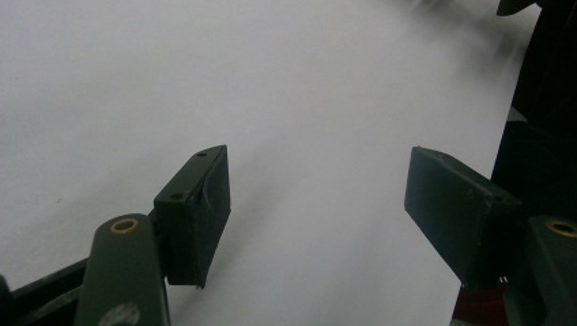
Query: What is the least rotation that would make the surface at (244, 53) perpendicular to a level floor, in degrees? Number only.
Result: 90
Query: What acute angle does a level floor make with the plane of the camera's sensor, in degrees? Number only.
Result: 32
